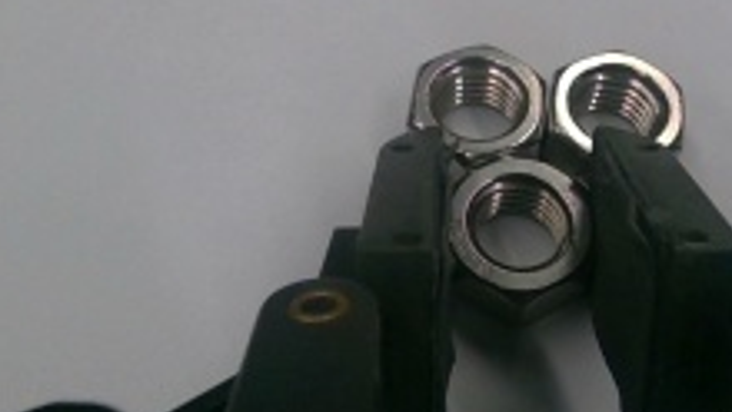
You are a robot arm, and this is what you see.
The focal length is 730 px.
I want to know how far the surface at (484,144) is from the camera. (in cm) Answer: 9.6 cm
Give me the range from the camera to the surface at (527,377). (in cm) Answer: 10.3 cm
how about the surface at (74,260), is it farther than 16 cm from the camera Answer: No
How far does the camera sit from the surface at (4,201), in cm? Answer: 12.3 cm
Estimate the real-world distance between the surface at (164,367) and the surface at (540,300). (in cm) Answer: 5.5 cm
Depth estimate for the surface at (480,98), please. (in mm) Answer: 106 mm
